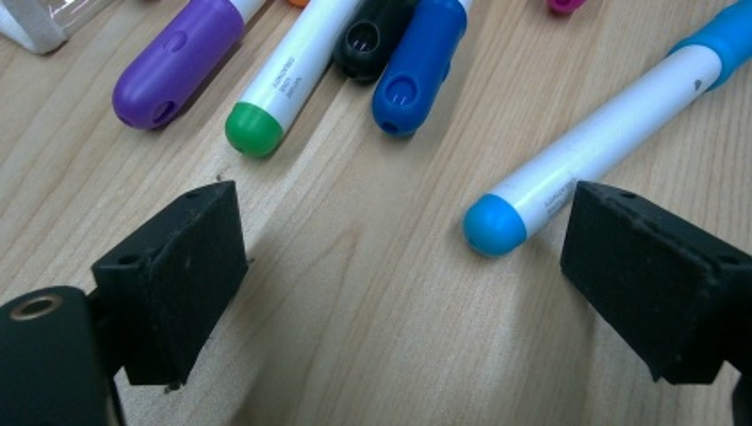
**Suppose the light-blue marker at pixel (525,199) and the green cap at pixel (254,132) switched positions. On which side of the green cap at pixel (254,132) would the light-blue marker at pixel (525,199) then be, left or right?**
Left

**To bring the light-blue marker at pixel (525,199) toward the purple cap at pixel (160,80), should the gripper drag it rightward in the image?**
No

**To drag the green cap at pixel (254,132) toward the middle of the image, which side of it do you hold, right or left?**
Right

